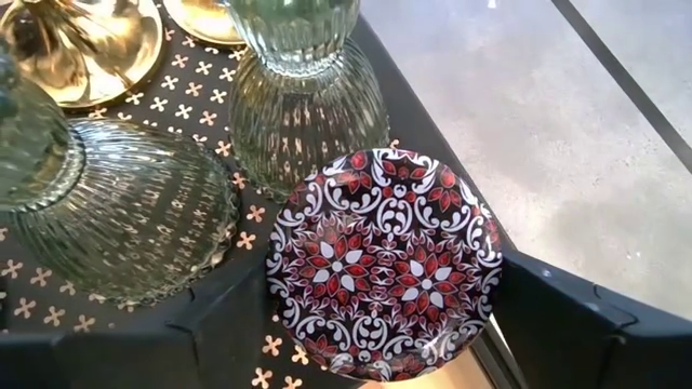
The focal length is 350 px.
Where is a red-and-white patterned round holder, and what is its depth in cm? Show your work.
Pixel: (385, 257)
Edge pixels: (302, 184), (465, 347)
Size in pixels = √((465 - 302)² + (347 - 184)²) = 231 px
Physical size ≈ 5.9 cm
Depth = focal length × physical size / size in pixels = 350 × 5.9 / 231 = 8.9 cm
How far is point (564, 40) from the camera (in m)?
1.39
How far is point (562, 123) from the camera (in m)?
1.28
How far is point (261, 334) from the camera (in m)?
0.09
